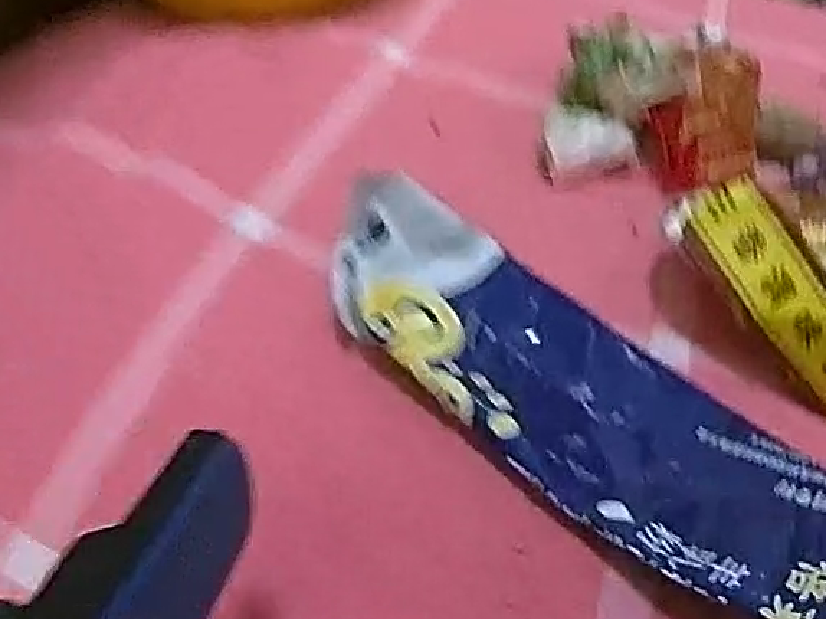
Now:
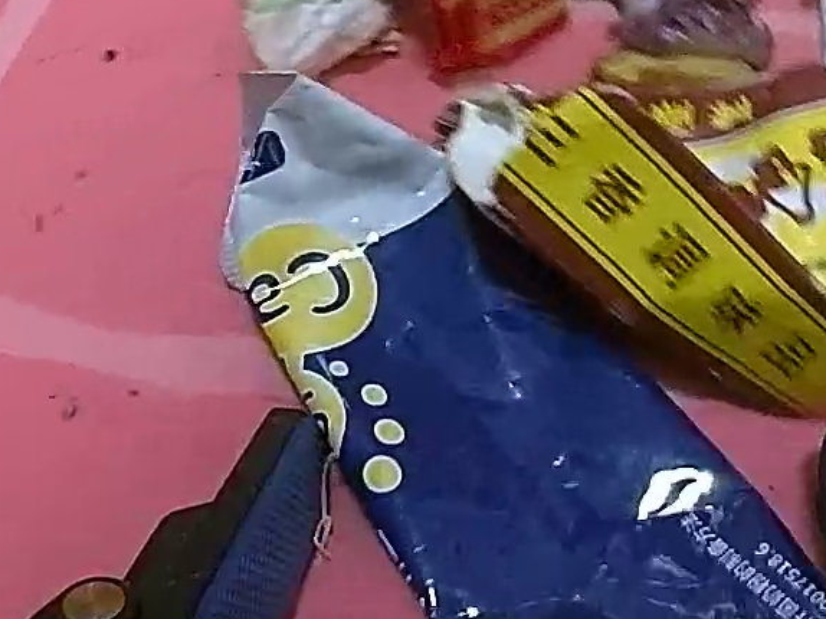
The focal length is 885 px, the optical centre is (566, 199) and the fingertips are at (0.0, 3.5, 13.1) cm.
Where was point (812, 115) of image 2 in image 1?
out of view
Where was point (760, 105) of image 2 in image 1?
out of view
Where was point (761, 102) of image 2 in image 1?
out of view
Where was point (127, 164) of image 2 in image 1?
[447, 196]
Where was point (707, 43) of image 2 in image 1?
out of view
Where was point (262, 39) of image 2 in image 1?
[554, 142]
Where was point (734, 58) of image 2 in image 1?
out of view
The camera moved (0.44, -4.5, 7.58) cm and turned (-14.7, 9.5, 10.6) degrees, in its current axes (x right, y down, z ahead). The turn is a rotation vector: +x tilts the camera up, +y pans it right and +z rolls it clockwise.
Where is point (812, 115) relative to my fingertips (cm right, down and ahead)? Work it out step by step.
Same point in image 1: out of view, so can't triangulate
Estimated depth ≈ 13.8 cm
Right of the camera = (x − centre x) × depth ÷ focal length = (812 − 566) × 13.8 ÷ 885 = 3.8 cm
Down from the camera = (y − centre y) × depth ÷ focal length = (115 − 199) × 13.8 ÷ 885 = -1.3 cm
From the fingertips = (right, down, depth) − fingertips = (3.8, -1.3, 13.8) − (0.0, 3.5, 13.1) = (3.8, -4.8, 0.7) cm
Would the fingertips close on that exact spot? no
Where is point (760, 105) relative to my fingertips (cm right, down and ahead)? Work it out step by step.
Same point in image 1: out of view, so can't triangulate
Estimated depth ≈ 14.3 cm
Right of the camera = (x − centre x) × depth ÷ focal length = (760 − 566) × 14.3 ÷ 885 = 3.1 cm
Down from the camera = (y − centre y) × depth ÷ focal length = (105 − 199) × 14.3 ÷ 885 = -1.5 cm
From the fingertips = (right, down, depth) − fingertips = (3.1, -1.5, 14.3) − (0.0, 3.5, 13.1) = (3.1, -5.0, 1.2) cm
Would the fingertips close on that exact spot? no
